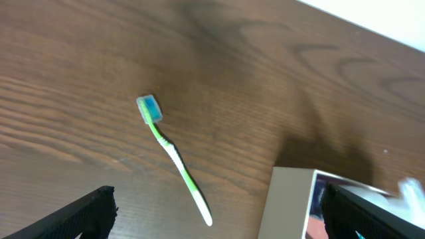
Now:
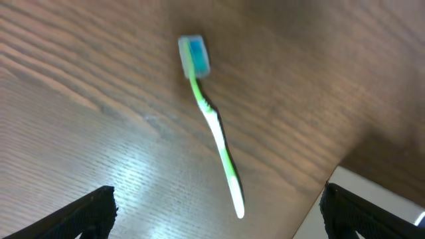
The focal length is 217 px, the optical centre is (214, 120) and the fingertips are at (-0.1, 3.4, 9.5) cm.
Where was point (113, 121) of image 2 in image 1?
[93, 168]
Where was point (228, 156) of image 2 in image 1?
[188, 176]
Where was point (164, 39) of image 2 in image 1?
[126, 101]
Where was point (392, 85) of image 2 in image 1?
[292, 103]
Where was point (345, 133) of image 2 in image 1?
[271, 141]
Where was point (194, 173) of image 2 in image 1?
[165, 196]
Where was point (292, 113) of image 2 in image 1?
[229, 134]
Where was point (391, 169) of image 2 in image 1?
[312, 160]
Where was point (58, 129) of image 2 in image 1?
[48, 184]
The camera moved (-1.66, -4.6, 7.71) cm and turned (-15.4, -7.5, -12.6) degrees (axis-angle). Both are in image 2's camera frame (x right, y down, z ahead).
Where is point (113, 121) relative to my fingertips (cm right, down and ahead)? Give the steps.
Same point in image 1: (93, 168)
Lens distortion: small
Corrected for the turn = (93, 168) rotated by (15.4, 7.5, 12.6) degrees = (128, 86)
Shift in y = 86 - 121 = -35 px
Pixels from centre = 86 - 120 = -34 px
Depth = (focal length * move down - pixels from centre * move ahead) / shift = (217 * (-4.6) - (-34) * 7.71) / (-35) = (-998.2 - (-262.14)) / (-35) = -736.06 / (-35) = 21.0 cm
Right of the camera = (x - centre x) * depth / focal length = (113 - 214) * 21.0 / 217 = -9.8 cm
Down from the camera = (y - centre y) * depth / focal length = (121 - 120) * 21.0 / 217 = 0.1 cm
From the fingertips = (right, down, depth) - fingertips = (-9.8, 0.1, 21.0) - (-0.1, 3.4, 9.5) = (-9.7, -3.3, 11.5) cm
If I closed now, would that point be between the fingertips? no
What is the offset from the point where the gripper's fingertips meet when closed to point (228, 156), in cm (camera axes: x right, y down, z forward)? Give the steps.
Same point in image 1: (188, 176)
Lens distortion: small
Corrected for the turn = (188, 176) rotated by (15.4, 7.5, 12.6) degrees = (212, 113)
Shift in y = 113 - 156 = -43 px
Pixels from centre = 113 - 120 = -7 px
Depth = (focal length * move down - pixels from centre * move ahead) / shift = (217 * (-4.6) - (-7) * 7.71) / (-43) = (-998.2 - (-53.97)) / (-43) = -944.23 / (-43) = 22.0 cm
Right of the camera = (x - centre x) * depth / focal length = (228 - 214) * 22.0 / 217 = 1.4 cm
Down from the camera = (y - centre y) * depth / focal length = (156 - 120) * 22.0 / 217 = 3.6 cm
From the fingertips = (right, down, depth) - fingertips = (1.4, 3.6, 22.0) - (-0.1, 3.4, 9.5) = (1.5, 0.2, 12.5) cm
If I closed now, would that point be between the fingertips? no
